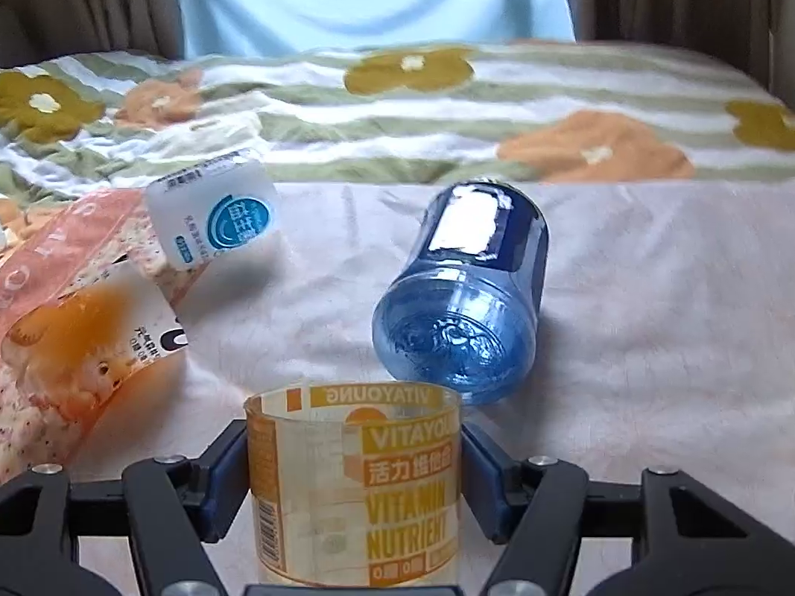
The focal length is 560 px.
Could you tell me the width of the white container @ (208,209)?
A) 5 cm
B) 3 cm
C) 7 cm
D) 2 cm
C) 7 cm
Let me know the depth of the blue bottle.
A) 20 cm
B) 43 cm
A) 20 cm
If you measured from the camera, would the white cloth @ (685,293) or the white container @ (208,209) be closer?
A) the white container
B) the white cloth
B) the white cloth
